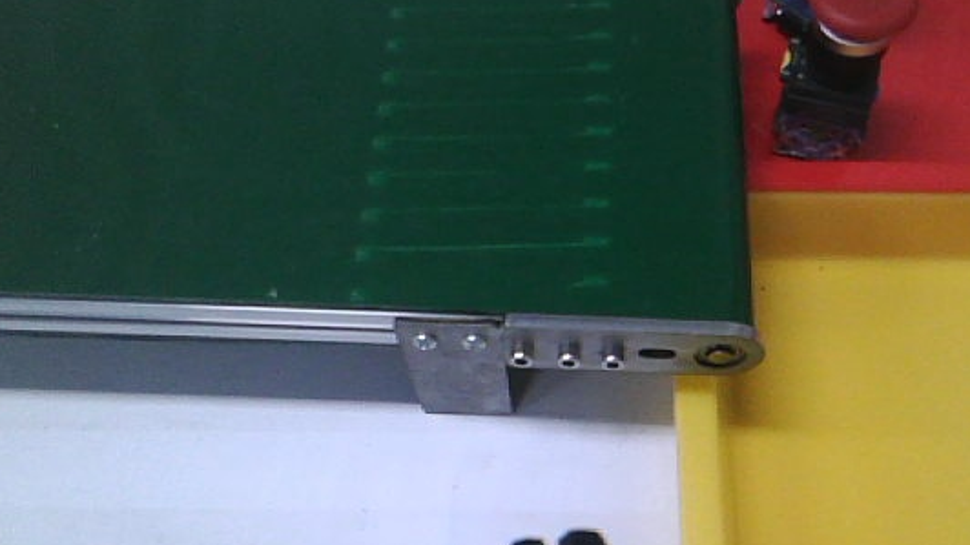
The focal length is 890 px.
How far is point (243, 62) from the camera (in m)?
0.326
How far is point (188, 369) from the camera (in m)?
0.358
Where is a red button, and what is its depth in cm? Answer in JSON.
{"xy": [865, 0], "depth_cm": 32.2}
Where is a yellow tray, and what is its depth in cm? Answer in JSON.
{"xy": [912, 491], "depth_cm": 32.1}
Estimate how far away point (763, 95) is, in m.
0.405
